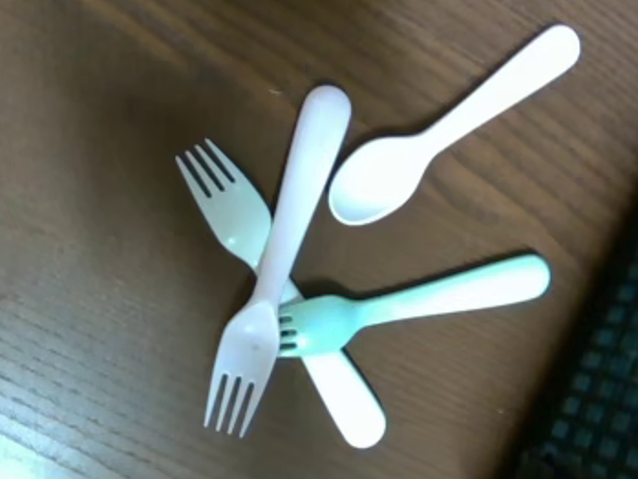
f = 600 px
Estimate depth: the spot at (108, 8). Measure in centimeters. Depth: 24.8 centimeters.
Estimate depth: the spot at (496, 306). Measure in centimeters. Depth: 31.1 centimeters.
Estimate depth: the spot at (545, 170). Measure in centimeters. Depth: 32.2 centimeters.
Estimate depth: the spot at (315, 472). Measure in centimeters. Depth: 27.8 centimeters.
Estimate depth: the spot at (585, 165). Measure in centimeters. Depth: 33.1 centimeters.
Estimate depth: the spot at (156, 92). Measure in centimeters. Depth: 25.4 centimeters.
